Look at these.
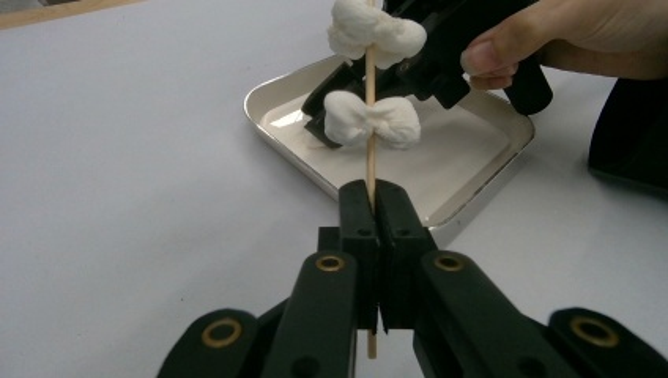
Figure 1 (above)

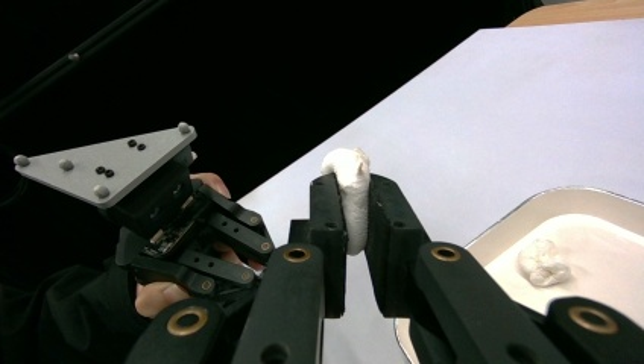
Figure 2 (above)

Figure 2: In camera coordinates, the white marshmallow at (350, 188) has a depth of 11 cm.
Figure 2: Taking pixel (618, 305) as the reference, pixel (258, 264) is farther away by 6 cm.
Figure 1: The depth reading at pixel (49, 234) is 16 cm.
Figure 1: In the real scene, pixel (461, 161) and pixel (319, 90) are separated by 10 cm, point to point.
